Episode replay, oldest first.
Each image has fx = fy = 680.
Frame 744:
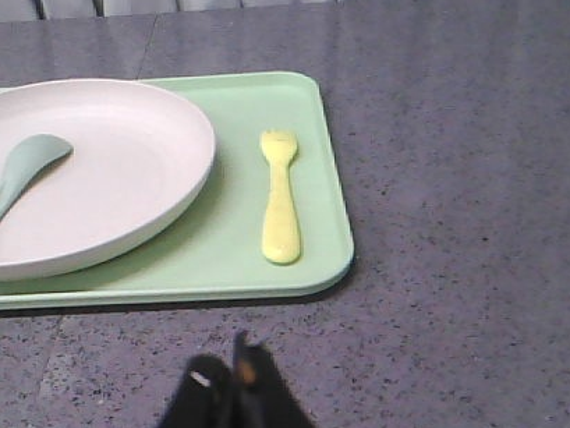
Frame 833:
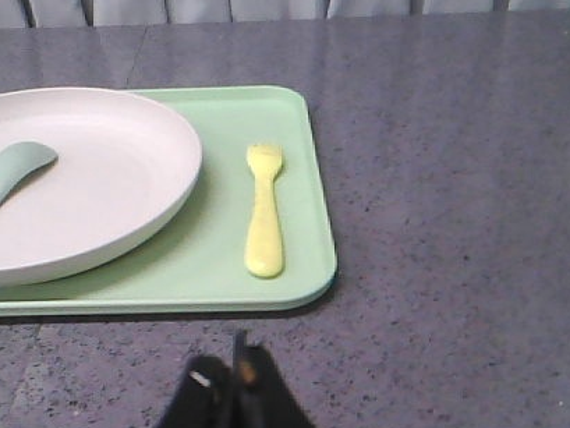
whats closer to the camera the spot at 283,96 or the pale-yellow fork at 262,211 Should be the pale-yellow fork at 262,211.
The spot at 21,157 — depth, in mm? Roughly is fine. About 463 mm from the camera.
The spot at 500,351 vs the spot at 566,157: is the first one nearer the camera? yes
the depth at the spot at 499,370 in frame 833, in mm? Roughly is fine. Somewhere near 338 mm.
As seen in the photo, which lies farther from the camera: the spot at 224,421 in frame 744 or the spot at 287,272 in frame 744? My answer is the spot at 287,272 in frame 744.
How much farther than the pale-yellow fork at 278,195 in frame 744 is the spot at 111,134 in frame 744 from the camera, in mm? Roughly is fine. Roughly 71 mm.
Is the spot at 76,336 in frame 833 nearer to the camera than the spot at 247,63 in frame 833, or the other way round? The nearer one is the spot at 76,336 in frame 833.
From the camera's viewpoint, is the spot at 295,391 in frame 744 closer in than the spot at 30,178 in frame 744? yes
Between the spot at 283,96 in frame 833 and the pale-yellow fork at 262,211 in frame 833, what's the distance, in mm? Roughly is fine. 168 mm or so.
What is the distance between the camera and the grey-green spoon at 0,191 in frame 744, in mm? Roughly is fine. Somewhere near 438 mm.
